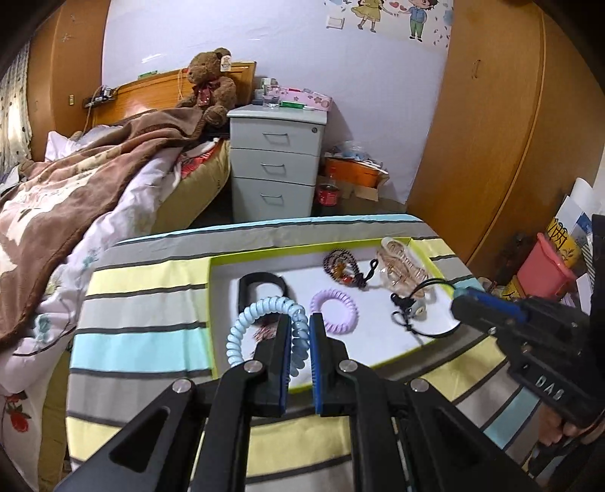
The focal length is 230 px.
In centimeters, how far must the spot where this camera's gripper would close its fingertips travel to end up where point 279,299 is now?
1.8

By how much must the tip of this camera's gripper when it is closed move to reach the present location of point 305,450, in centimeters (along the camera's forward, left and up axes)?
(1.1, -0.6, -11.9)

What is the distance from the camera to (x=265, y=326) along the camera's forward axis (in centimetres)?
21.7

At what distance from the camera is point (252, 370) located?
76mm

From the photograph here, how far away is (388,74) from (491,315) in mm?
1408

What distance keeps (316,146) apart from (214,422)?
3.147 ft

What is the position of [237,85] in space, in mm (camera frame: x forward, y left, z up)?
(981, 337, 963)

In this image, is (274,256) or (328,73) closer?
(274,256)

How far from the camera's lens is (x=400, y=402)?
6.3cm

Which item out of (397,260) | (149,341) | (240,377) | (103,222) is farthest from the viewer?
(103,222)

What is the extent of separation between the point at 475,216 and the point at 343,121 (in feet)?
2.949

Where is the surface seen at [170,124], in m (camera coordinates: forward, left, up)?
(0.759, 0.549, 0.581)

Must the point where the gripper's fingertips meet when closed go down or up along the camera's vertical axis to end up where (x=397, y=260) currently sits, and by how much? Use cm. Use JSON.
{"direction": "up", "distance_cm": 3.4}

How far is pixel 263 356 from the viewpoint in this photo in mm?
87

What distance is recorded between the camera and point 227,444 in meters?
0.044

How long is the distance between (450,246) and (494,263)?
0.212 m

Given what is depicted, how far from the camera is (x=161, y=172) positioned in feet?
1.962

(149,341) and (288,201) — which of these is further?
(288,201)

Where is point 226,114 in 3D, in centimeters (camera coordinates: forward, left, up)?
(81.2, 30.8, 62.2)

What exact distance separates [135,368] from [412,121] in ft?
5.058

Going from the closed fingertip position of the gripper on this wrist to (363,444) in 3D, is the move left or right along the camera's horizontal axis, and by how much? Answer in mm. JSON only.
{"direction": "right", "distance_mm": 17}

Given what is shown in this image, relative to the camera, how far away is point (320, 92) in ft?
3.478

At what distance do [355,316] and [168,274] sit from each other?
228mm

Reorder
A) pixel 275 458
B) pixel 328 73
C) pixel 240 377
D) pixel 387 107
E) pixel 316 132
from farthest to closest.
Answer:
1. pixel 387 107
2. pixel 328 73
3. pixel 316 132
4. pixel 275 458
5. pixel 240 377

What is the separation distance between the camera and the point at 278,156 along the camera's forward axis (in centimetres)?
90.8

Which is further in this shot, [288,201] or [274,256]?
[288,201]

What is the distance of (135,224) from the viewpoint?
45.2 centimetres
